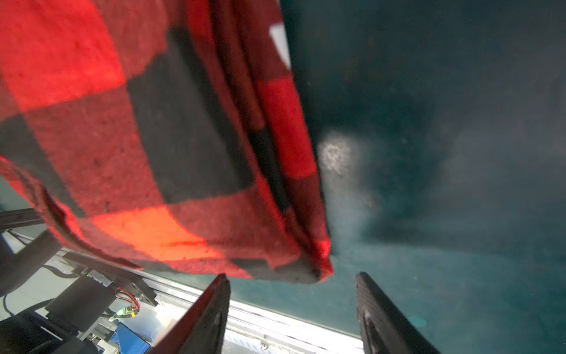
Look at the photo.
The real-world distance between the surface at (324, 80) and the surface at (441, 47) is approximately 0.034 m.
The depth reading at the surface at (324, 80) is 0.072 m.
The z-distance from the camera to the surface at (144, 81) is 0.057 m.
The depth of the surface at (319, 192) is 0.097 m.
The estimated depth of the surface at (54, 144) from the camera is 0.074 m.
